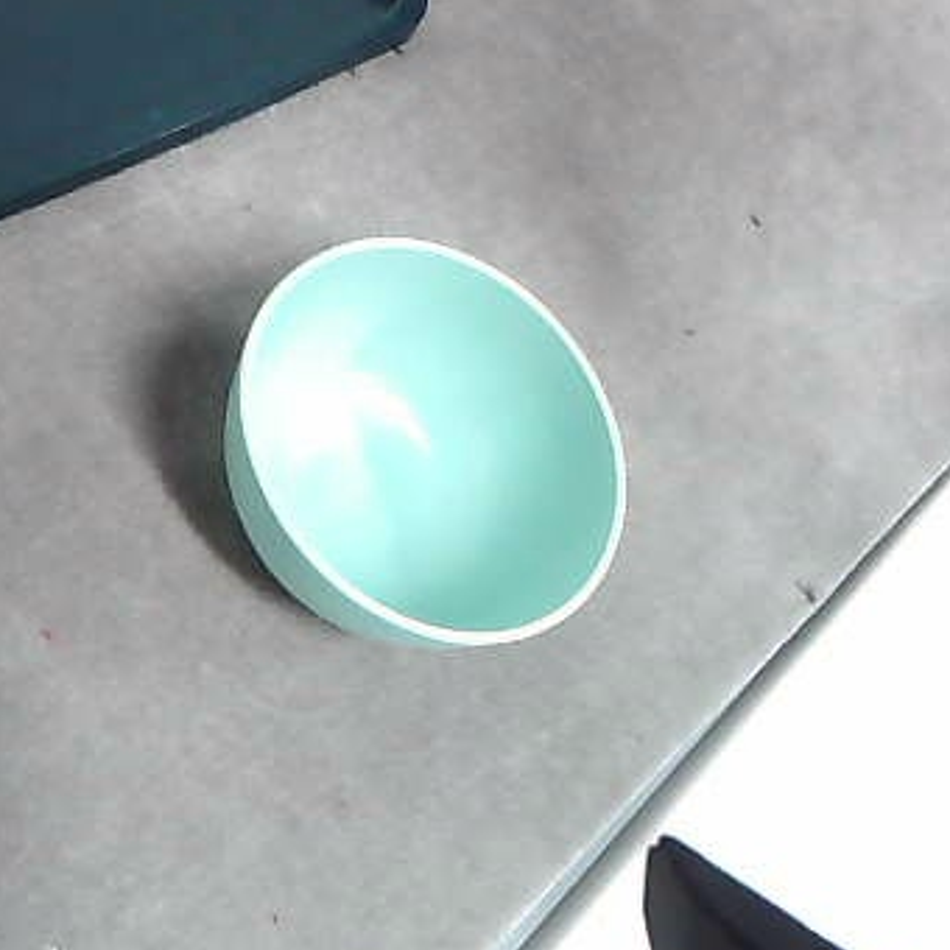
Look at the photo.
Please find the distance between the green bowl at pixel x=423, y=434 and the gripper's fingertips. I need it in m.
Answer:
about 0.299 meters
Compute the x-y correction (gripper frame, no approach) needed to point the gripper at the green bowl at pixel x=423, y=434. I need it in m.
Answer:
0.033 meters to the right, 0.030 meters down
